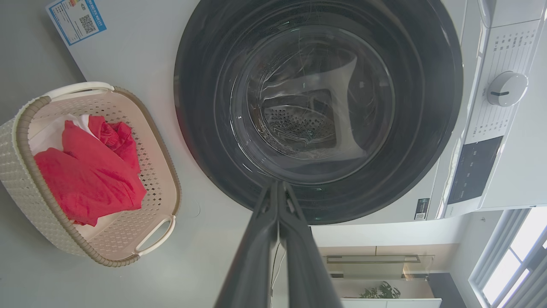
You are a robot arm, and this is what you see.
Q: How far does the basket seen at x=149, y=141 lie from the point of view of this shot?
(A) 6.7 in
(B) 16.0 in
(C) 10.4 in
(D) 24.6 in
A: B
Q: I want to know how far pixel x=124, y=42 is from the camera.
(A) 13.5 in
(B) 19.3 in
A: A
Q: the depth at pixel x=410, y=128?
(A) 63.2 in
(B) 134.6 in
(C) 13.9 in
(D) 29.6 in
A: C
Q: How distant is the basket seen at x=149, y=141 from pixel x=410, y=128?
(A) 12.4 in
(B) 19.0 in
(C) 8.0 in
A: B
